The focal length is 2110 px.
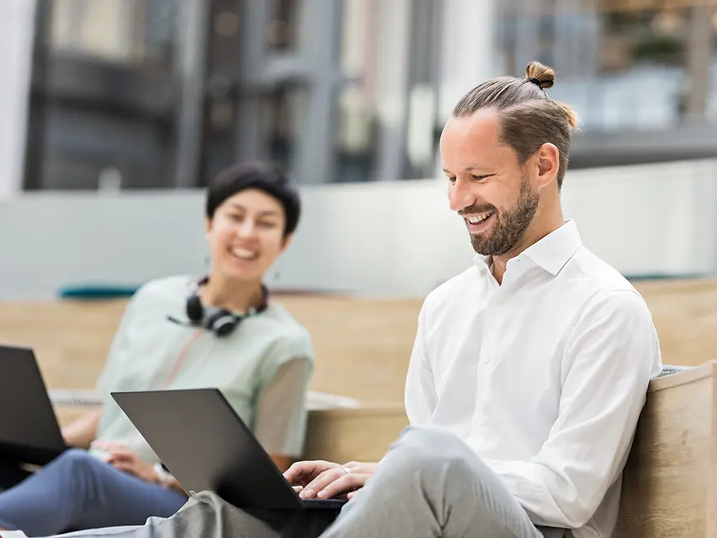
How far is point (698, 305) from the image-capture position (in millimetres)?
5782

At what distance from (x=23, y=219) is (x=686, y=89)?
4499mm

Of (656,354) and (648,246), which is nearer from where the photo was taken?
(656,354)

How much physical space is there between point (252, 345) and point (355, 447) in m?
0.37

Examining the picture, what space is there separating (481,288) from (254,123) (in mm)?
7080

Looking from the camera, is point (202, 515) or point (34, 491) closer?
point (202, 515)

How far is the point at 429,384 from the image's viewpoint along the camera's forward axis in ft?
12.1

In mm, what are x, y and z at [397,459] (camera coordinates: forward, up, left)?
(2674, -241, -49)

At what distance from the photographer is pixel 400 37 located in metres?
9.94

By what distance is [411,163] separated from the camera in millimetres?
9296

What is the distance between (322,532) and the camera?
122 inches

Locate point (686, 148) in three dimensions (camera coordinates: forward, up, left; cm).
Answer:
(1138, 65, -177)

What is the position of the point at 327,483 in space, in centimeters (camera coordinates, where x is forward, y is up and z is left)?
(311, -32, 5)

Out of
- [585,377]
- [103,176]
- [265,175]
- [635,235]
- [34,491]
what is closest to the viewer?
[585,377]

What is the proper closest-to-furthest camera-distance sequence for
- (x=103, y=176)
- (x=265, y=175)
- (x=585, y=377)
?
(x=585, y=377) → (x=265, y=175) → (x=103, y=176)

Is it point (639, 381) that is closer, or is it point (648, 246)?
point (639, 381)

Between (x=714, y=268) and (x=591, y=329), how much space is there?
309cm

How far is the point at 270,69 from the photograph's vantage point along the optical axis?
1061 centimetres

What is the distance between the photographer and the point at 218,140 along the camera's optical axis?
10.5 m

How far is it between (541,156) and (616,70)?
28.0 feet

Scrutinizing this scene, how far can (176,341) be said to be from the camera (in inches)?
208

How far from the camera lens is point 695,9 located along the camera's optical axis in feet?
39.1

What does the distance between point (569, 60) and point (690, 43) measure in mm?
944
